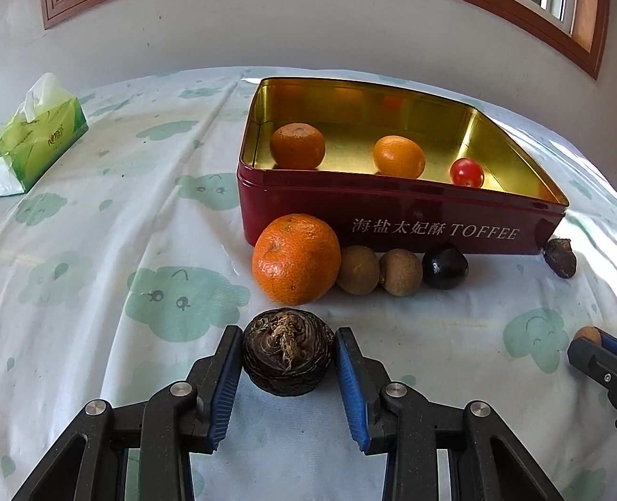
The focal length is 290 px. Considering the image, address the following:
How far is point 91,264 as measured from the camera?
142 mm

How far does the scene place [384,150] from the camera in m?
0.210

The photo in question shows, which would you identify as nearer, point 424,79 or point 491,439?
point 491,439

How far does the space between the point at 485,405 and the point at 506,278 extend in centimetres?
12.8

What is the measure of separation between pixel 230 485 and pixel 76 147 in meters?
0.359

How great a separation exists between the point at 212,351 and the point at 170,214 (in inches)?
3.95

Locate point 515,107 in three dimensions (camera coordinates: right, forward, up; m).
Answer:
(0.554, 0.553, 0.377)

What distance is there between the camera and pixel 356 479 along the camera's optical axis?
8.6 cm

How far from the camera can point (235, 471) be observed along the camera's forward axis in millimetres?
85

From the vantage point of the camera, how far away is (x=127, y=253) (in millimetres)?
150

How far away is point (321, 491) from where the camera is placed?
0.083m

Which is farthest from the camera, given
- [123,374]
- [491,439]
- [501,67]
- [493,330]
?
[501,67]

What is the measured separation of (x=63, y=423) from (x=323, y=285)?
14.2cm

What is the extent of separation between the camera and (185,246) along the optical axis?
0.157m

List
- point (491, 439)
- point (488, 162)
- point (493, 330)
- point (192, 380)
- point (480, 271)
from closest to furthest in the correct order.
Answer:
point (491, 439) < point (192, 380) < point (493, 330) < point (480, 271) < point (488, 162)

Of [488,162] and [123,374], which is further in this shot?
[488,162]

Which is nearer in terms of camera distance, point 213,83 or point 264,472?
point 264,472

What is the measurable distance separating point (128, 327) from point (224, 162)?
0.150 meters

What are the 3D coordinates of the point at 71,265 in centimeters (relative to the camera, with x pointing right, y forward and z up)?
(-15.0, 14.0, -0.9)

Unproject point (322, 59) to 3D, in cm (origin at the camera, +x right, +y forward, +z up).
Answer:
(3.9, 53.0, 41.2)

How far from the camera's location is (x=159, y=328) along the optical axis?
12.2 cm

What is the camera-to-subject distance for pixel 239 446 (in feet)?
0.304

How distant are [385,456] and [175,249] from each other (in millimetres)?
151
